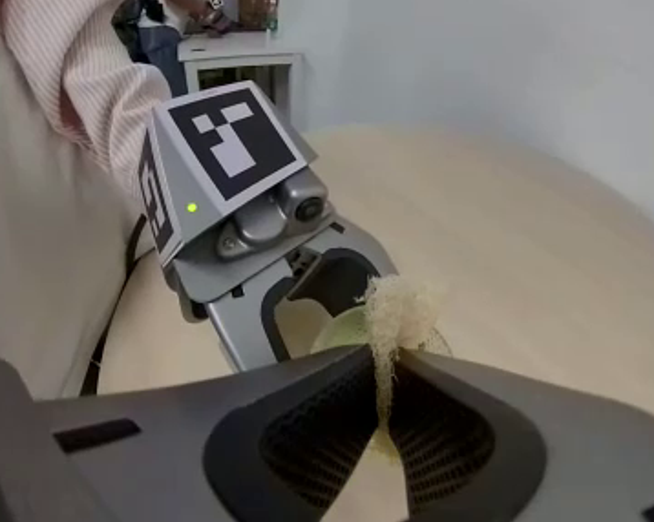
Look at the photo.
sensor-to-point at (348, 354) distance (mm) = 106
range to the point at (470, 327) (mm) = 253
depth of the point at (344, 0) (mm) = 935
